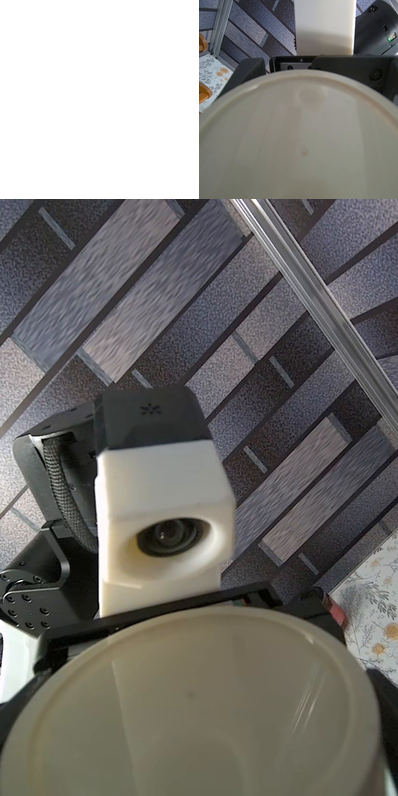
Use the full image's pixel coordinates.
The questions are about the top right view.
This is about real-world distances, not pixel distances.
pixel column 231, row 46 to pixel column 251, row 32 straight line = 15.9 centimetres
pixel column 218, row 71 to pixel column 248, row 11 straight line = 32.2 centimetres
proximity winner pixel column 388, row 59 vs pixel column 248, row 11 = pixel column 388, row 59
